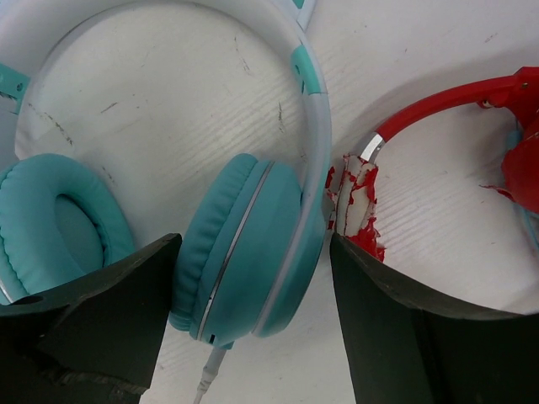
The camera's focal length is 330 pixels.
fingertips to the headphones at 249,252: 1.1 in.
